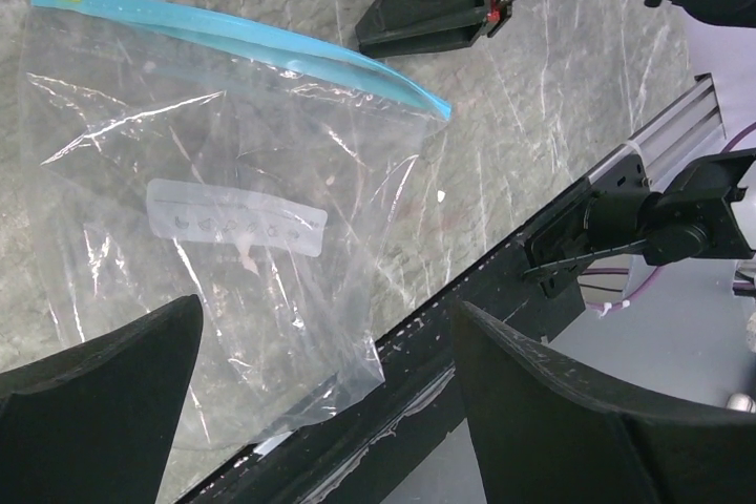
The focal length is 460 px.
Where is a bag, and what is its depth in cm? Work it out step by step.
Position in the image: (222, 135)
Edge pixels: (28, 187), (371, 272)
Span in pixels = sqrt((371 - 28)^2 + (272 - 187)^2) = 353 px
Actual span ≈ 23.7 cm
Depth = focal length * actual span / span in pixels = 460 * 23.7 / 353 = 30.9 cm
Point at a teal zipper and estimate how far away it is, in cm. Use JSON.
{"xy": [215, 30], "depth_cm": 27.3}
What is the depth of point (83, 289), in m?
0.276
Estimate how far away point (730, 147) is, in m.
0.587
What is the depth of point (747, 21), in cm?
25.3
